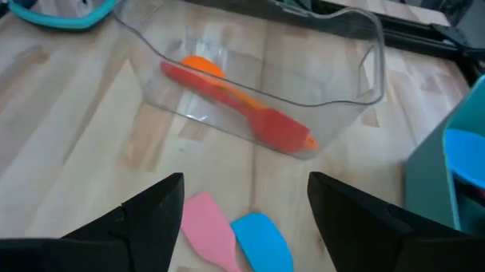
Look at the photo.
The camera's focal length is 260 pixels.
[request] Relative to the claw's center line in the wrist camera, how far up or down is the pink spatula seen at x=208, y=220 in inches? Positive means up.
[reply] -3.8
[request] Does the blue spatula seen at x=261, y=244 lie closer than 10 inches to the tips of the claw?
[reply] Yes
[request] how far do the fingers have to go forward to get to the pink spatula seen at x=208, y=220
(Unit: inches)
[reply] 4.1
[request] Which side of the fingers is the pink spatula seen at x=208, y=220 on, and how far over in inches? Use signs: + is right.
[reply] -1.2
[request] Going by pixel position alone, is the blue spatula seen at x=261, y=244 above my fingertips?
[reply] No
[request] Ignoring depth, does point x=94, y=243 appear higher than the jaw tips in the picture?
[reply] No
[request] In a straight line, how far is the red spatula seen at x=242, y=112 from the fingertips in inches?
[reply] 6.4
